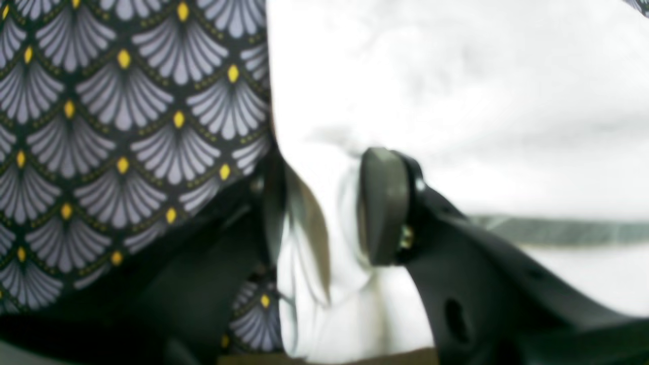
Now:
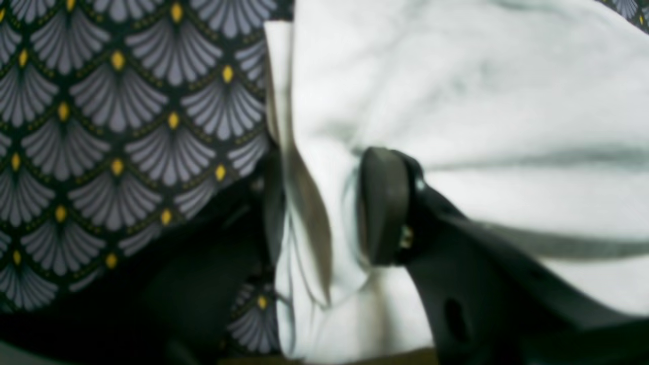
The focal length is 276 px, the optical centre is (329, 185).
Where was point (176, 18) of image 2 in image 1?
[183, 17]
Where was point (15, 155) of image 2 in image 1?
[20, 152]
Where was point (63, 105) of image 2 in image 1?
[69, 103]
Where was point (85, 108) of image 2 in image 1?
[92, 106]
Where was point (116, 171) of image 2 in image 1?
[122, 169]
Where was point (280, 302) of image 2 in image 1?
[282, 301]
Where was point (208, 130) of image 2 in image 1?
[213, 129]
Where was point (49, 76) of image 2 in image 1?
[55, 73]
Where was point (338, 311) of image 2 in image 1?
[340, 310]
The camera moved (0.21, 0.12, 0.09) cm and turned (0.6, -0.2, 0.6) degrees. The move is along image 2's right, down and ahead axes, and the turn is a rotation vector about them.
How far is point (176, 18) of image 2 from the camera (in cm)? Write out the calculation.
Same point in image 1: (183, 17)
Lens distortion: small
Corrected for the turn = (183, 17) rotated by (-0.6, 0.2, -0.6) degrees = (183, 23)
Disparity in x = 183 - 176 = 7 px, too small to triangulate
Depth by eye: about 10.4 cm
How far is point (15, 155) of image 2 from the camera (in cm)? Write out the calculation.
Same point in image 1: (20, 152)
Lens distortion: too large to triangulate
Depth by eye: about 10.4 cm
